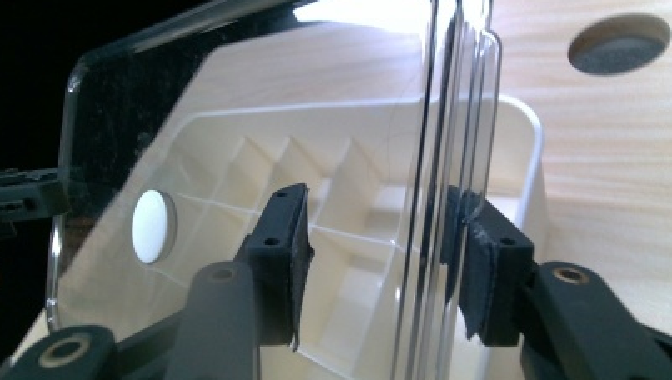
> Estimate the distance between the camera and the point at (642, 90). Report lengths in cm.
19.3
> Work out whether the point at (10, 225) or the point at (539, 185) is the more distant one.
point at (10, 225)
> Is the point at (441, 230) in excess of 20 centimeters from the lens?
No.
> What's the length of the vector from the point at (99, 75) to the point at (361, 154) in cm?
18.9
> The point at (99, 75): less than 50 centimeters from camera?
Yes.
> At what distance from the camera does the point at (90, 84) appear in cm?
25.5
